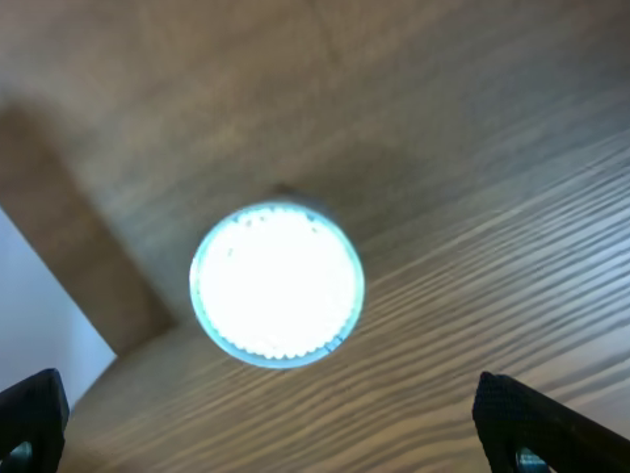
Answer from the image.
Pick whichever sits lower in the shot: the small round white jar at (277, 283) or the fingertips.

The fingertips are lower in the shot.

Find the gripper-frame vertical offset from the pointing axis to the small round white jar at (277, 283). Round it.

In the gripper's frame, the vertical correction needed to align with the small round white jar at (277, 283) is 3 cm down.

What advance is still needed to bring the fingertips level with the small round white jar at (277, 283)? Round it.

The fingertips would come level with the small round white jar at (277, 283) after a forward move of 10 cm.

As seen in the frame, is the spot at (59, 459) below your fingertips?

Yes.

